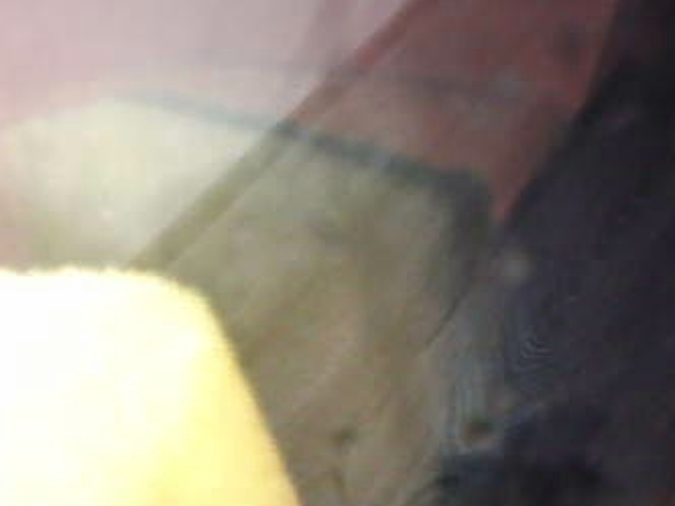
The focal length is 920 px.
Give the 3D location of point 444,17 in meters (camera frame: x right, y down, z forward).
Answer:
(0.056, -0.125, 0.489)

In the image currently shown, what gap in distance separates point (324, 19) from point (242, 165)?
10.6 cm

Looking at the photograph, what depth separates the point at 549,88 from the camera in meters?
0.470

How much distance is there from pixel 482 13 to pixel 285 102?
13.0 centimetres

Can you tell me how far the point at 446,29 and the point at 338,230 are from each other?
0.475 feet

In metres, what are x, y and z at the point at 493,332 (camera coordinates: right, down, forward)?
(0.065, 0.033, 0.388)

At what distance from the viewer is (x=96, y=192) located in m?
0.394

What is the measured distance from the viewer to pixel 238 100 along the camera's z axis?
0.433m

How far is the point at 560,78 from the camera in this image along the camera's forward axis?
47.5 cm

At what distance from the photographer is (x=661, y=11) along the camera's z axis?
1.671 feet

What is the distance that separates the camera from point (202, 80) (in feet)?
1.433

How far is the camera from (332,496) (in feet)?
1.109

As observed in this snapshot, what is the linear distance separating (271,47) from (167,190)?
0.333ft

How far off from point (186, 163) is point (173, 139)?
0.015 metres

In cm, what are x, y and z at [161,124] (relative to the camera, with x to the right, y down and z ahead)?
(-8.0, -5.8, 41.9)

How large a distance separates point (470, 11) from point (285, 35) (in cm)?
10.4

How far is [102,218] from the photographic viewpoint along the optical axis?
38.8 centimetres

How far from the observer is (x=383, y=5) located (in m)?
0.486
